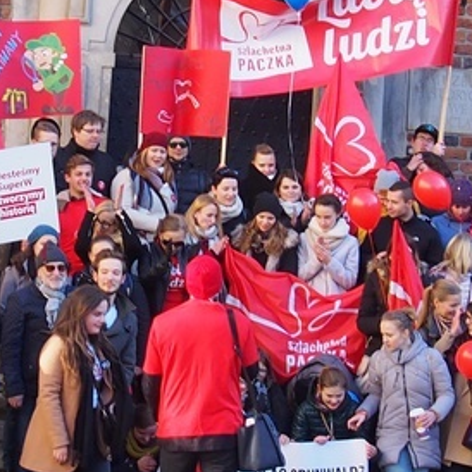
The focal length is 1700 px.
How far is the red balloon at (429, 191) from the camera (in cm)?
1054.7
